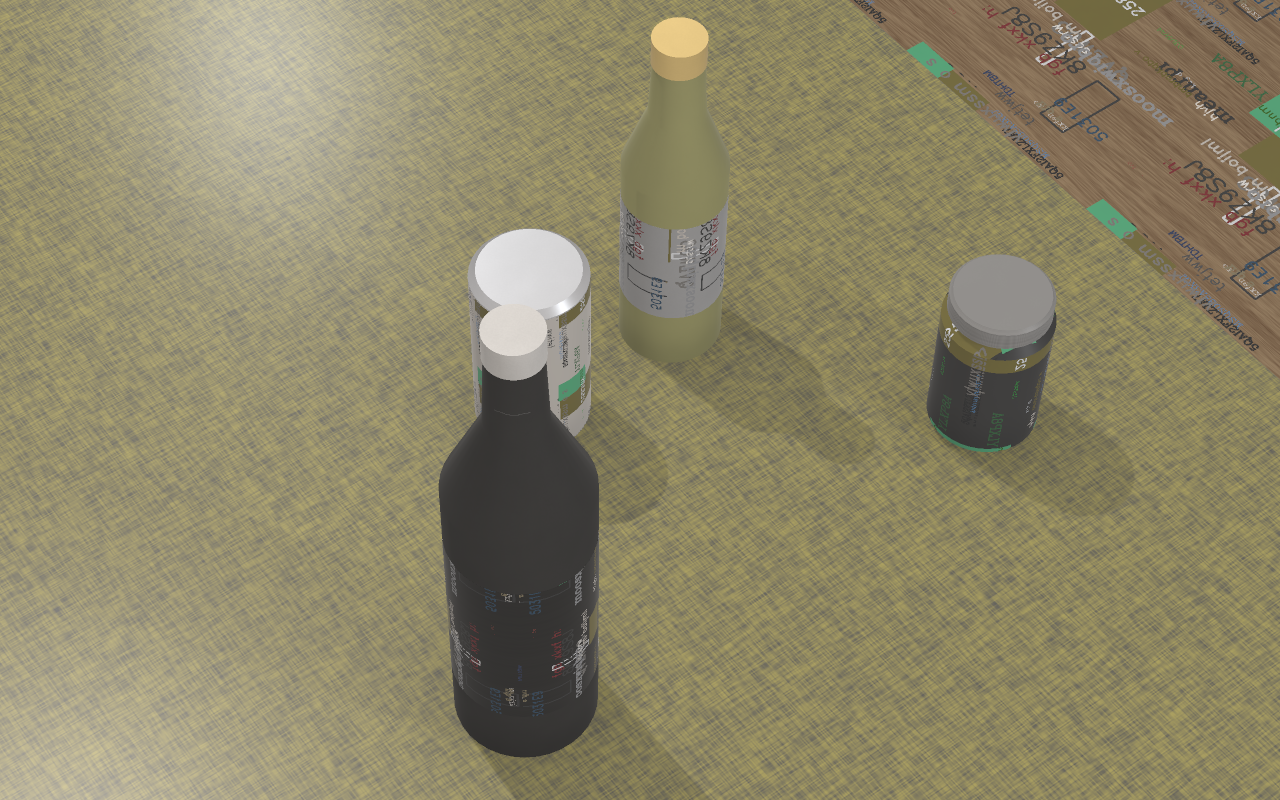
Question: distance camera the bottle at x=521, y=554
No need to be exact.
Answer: about 4ft

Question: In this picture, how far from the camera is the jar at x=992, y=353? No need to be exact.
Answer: about 5ft

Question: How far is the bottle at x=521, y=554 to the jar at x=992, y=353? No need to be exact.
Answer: about 1ft

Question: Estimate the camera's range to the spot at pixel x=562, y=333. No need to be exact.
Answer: about 5ft

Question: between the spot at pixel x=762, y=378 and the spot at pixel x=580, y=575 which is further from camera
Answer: the spot at pixel x=762, y=378

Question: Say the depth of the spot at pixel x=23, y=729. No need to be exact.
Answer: about 5ft

